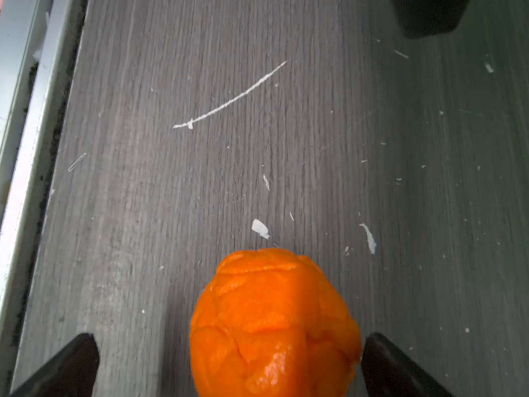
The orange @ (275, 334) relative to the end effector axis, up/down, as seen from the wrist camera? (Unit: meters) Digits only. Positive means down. -0.012
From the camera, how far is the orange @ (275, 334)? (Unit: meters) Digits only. 0.085
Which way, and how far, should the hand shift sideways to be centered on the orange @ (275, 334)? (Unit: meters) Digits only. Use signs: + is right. +0.012
